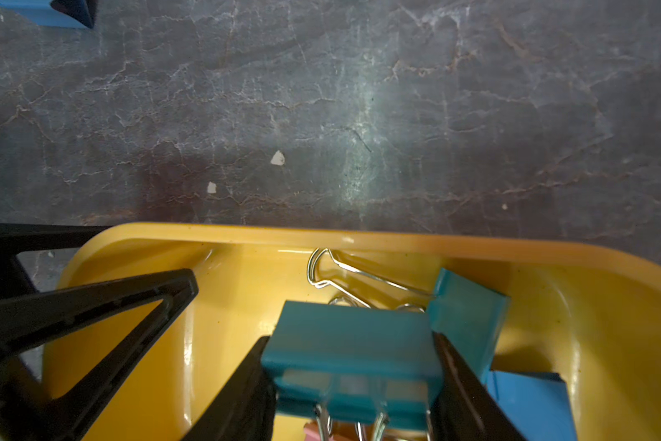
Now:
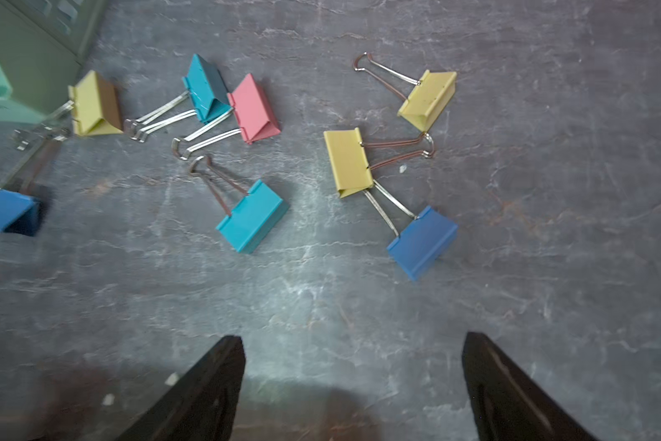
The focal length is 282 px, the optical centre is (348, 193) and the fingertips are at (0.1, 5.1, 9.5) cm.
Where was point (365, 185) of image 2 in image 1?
out of view
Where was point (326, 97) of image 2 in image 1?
out of view
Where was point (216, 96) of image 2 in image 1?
out of view
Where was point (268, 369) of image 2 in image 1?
[400, 130]
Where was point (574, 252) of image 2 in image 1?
out of view
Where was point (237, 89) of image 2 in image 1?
out of view
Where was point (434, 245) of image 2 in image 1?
out of view
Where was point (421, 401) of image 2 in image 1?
[658, 141]
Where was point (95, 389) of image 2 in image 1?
[196, 178]
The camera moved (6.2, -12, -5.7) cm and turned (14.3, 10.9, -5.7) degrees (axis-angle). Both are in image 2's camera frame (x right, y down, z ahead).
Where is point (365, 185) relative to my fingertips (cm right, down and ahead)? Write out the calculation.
Same point in image 1: out of view, so can't triangulate
Estimated depth ~ 23.3 cm
Right of the camera = (x - centre x) * depth / focal length = (365 - 348) * 23.3 / 282 = 1.4 cm
Down from the camera = (y - centre y) * depth / focal length = (185 - 193) * 23.3 / 282 = -0.7 cm
Offset = (right, down, depth) - fingertips = (1.4, -0.7, 23.3) - (0.1, 5.1, 9.5) = (1.3, -5.8, 13.8) cm
Would closing now pinch that exact spot? no
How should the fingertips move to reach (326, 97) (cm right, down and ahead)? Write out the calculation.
Same point in image 1: out of view, so can't triangulate
Estimated depth ~ 27.2 cm
Right of the camera ~ -2.2 cm
Down from the camera ~ -8.7 cm
Offset = (right, down, depth) - fingertips = (-2.2, -8.7, 27.2) - (0.1, 5.1, 9.5) = (-2.3, -13.8, 17.7) cm
Would closing now pinch that exact spot? no
